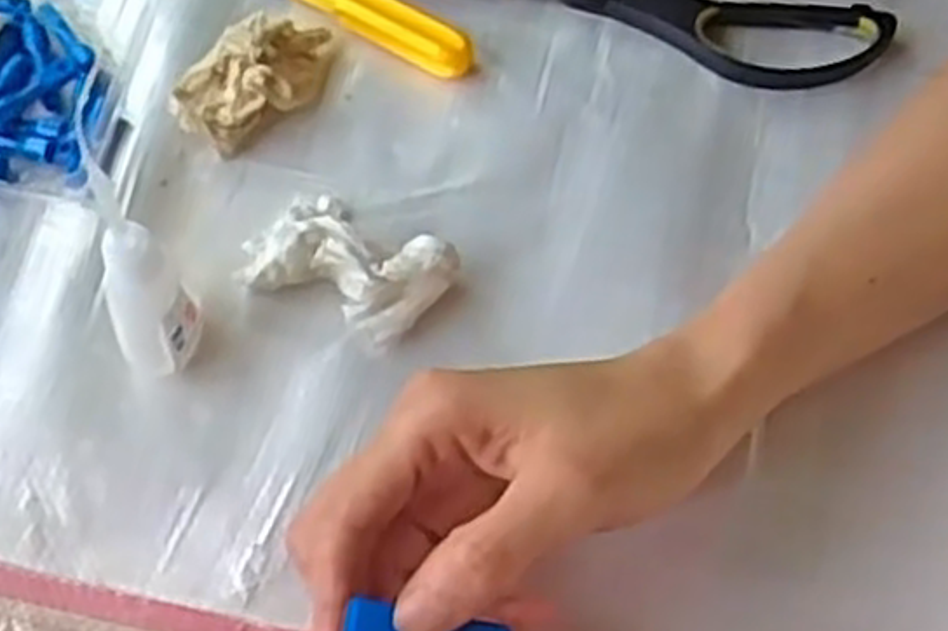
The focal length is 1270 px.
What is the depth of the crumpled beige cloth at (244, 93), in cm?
46.9
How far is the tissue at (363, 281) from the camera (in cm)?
43.2
